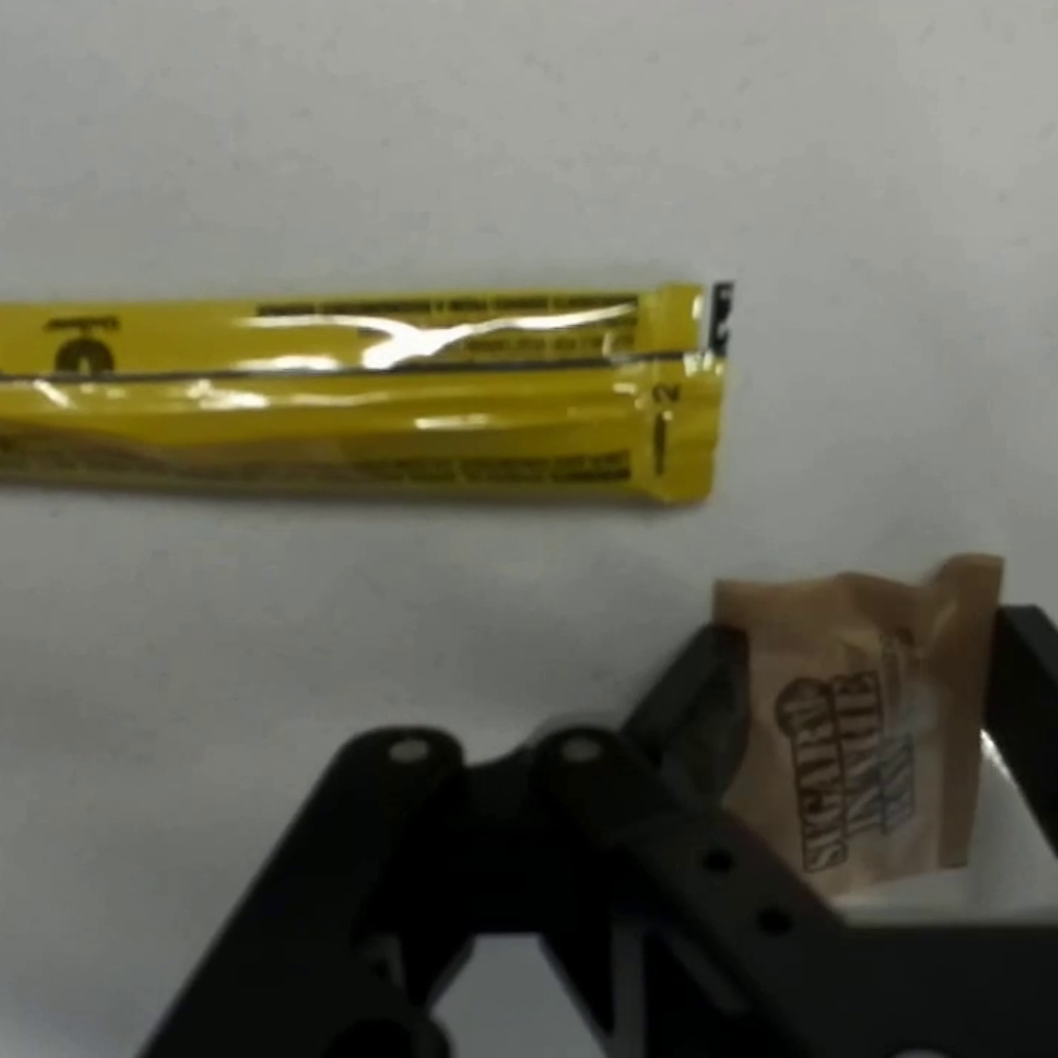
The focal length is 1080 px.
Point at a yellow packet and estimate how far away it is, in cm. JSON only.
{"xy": [488, 391], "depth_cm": 12.7}
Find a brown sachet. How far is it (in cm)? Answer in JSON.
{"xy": [867, 644], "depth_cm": 15.5}
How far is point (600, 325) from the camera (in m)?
0.130
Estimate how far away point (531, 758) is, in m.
0.118
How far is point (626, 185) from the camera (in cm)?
13.0
